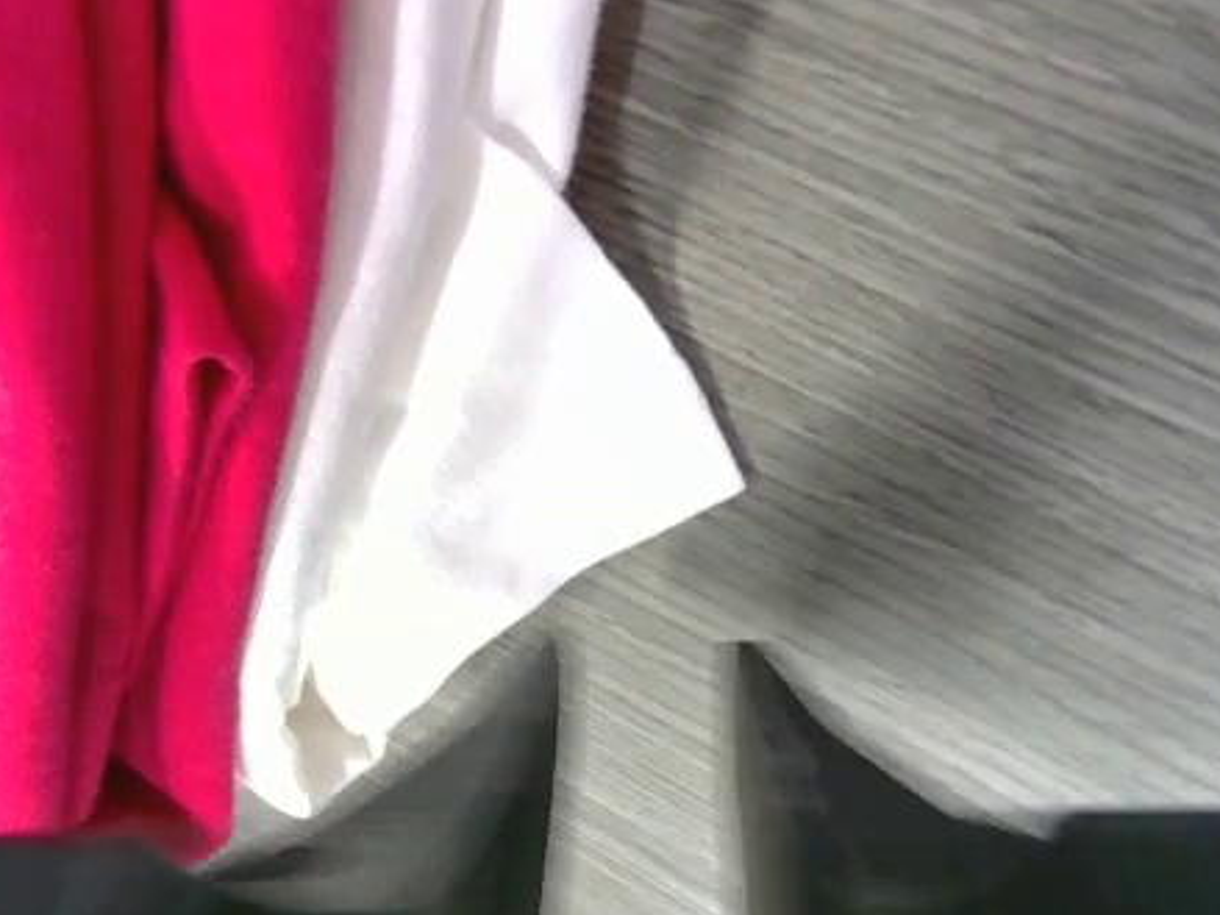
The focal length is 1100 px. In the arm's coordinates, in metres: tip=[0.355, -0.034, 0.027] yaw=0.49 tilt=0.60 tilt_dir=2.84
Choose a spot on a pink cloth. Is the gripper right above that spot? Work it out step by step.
Pink cloth: at (59, 68)
Where the gripper would land: (698, 613)
Offset right in the image ≈ -0.023 m
Offset up in the image ≈ 0.077 m
Image right, in the arm's axes = (cos(yaw), sin(yaw)) = (cos(0.49), sin(0.49)) = (0.882, 0.471)
Image up, in the arm's axes = (-sin(yaw), cos(yaw)) = (-0.471, 0.882)
Move = offset right × image right + offset up × image up = -0.023 × (0.882, 0.471) + 0.077 × (-0.471, 0.882) = (-0.057, 0.057) m
New position = tip + move = (0.355, -0.034) + (-0.057, 0.057) = (0.298, 0.023) m
Distance to move = √((-0.057)² + 0.057²) = 0.081 m
Lined up (within 0.02 m)? 0.081 ≥ 0.02, so no
